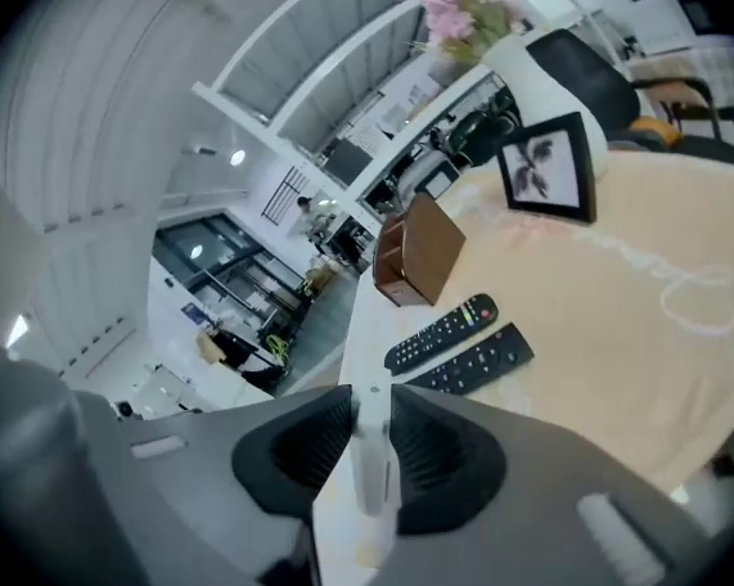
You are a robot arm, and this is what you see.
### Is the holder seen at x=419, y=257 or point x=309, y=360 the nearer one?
The holder seen at x=419, y=257 is the nearer one.

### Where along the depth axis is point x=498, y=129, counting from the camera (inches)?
Roughly 27.9 in from the viewpoint.

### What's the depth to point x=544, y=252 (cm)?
Roughly 17.0 cm from the viewpoint.

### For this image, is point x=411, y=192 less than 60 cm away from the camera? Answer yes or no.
No.

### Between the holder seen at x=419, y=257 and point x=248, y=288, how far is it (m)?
I get 5.154 m.

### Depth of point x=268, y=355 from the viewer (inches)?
Roughly 124.4 in from the viewpoint.

